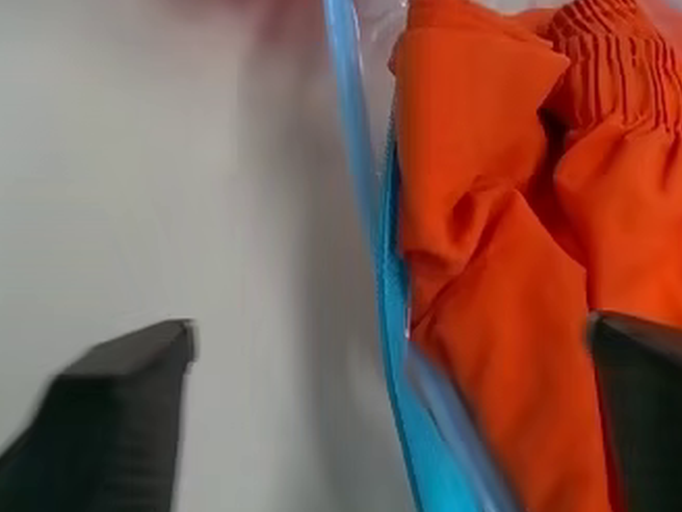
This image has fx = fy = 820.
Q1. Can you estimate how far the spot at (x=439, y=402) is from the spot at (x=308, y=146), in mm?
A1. 77 millimeters.

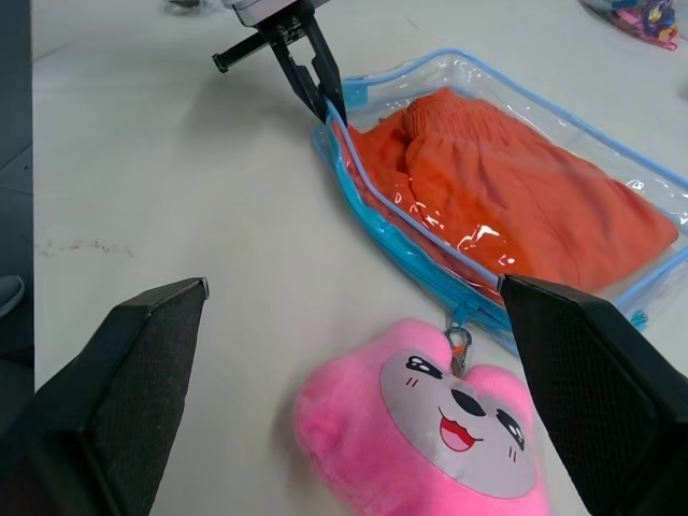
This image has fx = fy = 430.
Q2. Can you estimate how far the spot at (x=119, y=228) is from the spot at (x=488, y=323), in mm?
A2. 217 millimeters.

